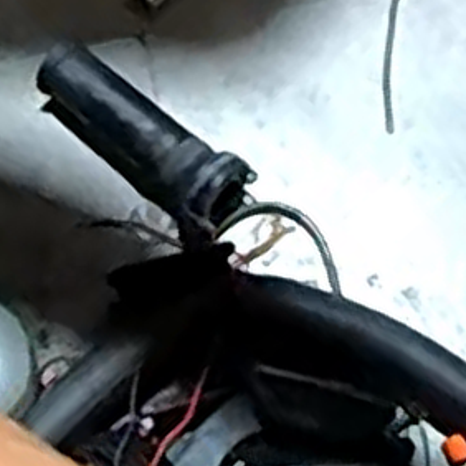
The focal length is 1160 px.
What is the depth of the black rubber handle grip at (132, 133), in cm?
64.6
